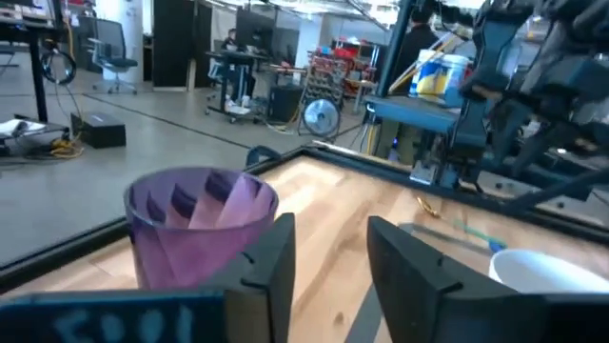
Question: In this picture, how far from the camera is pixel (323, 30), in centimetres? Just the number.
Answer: 514.1

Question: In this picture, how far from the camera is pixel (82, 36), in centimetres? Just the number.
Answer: 469.2

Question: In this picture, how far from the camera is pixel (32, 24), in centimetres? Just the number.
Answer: 276.0

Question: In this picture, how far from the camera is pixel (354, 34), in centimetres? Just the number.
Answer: 511.7

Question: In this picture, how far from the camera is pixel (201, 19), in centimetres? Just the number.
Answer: 507.0

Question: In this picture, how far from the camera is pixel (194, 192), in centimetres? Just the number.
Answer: 25.2

